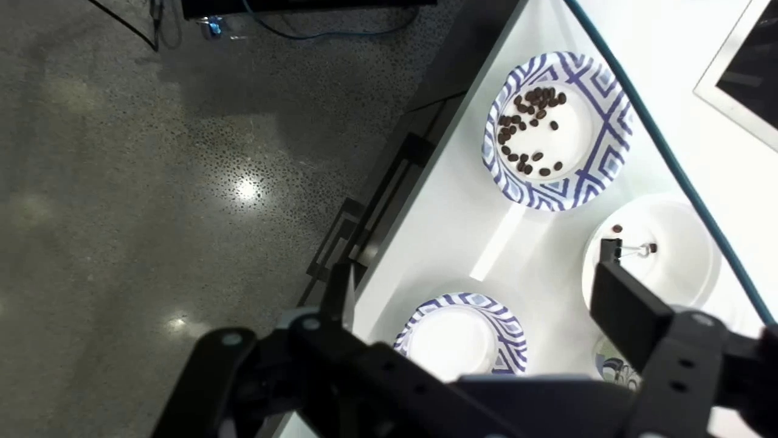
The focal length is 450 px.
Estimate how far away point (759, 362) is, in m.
0.110
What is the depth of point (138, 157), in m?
1.283
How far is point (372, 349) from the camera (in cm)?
9.7
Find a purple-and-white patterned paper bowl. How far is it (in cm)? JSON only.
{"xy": [587, 143], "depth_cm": 46.6}
